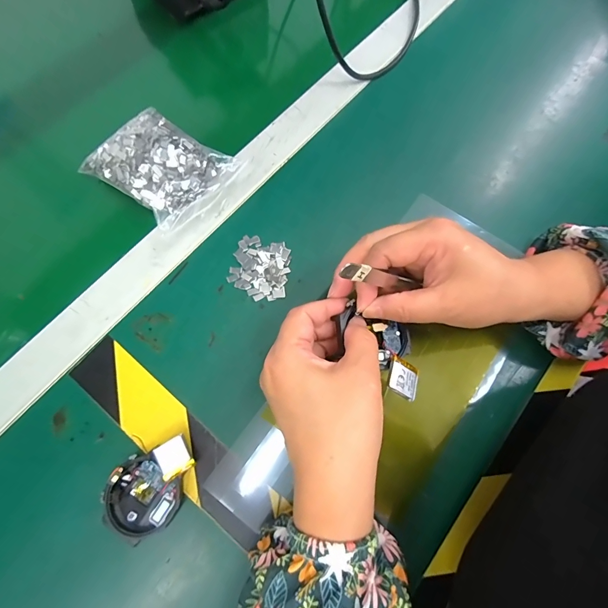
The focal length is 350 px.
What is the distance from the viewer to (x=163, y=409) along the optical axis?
25.7cm

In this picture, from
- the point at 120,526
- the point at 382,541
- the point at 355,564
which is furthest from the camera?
the point at 120,526

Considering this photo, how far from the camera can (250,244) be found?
0.987 feet

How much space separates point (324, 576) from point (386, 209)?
1.195 ft

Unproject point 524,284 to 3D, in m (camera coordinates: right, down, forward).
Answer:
(0.137, -0.012, 0.217)

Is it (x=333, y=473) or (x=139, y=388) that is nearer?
(x=333, y=473)

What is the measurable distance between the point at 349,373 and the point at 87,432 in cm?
20.0

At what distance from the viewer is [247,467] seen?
250mm

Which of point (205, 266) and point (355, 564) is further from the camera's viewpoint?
point (205, 266)

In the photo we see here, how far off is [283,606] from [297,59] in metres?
0.743

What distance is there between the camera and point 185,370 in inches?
10.66

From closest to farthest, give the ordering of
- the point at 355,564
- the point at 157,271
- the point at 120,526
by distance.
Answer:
1. the point at 355,564
2. the point at 120,526
3. the point at 157,271

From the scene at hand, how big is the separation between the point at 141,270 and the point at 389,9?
1.627ft

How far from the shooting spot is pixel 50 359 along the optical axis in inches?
10.52

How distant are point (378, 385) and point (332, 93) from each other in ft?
1.035

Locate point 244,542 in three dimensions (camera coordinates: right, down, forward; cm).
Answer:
(-4.0, 15.8, 23.1)

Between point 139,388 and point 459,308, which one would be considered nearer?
point 459,308

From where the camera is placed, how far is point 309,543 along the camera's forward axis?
6.67 inches

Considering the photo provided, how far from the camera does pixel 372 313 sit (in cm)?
23.0

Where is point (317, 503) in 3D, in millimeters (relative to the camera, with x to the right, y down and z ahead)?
(7, 100, 174)

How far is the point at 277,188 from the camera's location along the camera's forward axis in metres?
0.322

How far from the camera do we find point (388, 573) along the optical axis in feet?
0.563

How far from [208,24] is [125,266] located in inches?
12.39
